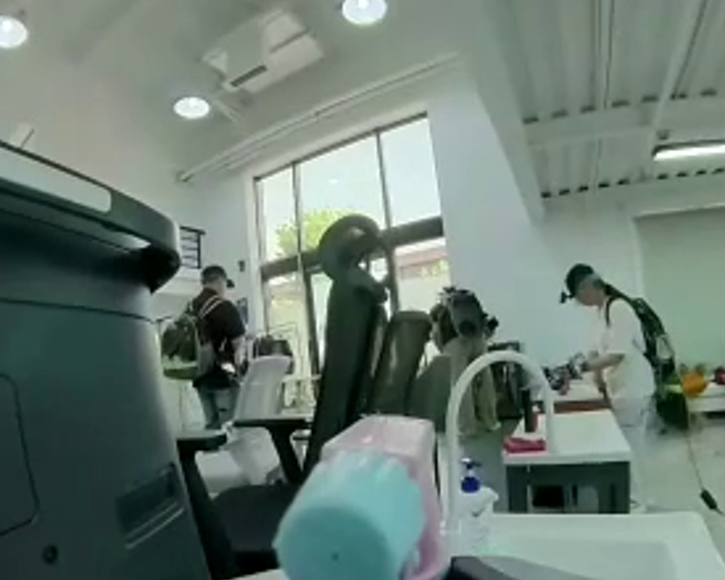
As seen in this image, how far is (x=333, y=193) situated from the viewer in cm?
611.8

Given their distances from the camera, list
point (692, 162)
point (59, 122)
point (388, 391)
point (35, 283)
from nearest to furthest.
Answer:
point (35, 283)
point (388, 391)
point (692, 162)
point (59, 122)

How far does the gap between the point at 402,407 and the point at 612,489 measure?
84.7 cm

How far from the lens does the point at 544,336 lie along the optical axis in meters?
4.490

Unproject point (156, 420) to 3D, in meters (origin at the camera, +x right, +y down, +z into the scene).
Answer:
(-0.252, 0.150, 0.436)

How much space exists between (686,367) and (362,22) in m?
5.490

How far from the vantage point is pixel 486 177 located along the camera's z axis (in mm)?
4939

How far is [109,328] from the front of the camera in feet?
1.276

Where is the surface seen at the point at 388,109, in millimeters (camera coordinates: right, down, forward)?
(346, -2554, 5527)

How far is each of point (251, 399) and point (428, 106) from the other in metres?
5.018

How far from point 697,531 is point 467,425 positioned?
313.7cm

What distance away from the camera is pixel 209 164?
20.548ft

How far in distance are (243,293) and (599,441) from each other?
591.3cm

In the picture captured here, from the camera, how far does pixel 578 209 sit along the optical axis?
175.76 inches

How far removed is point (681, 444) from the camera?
9.936 feet

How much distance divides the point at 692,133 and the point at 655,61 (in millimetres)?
1065

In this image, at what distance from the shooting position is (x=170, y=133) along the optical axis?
232.34 inches

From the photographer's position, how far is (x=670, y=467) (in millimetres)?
2572

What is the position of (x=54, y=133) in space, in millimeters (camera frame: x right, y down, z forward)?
(-3753, -2064, 4249)

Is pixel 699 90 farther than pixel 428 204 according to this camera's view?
No

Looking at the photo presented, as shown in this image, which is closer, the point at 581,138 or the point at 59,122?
the point at 581,138

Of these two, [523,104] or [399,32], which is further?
[399,32]

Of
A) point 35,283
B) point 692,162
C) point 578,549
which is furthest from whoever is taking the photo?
point 692,162
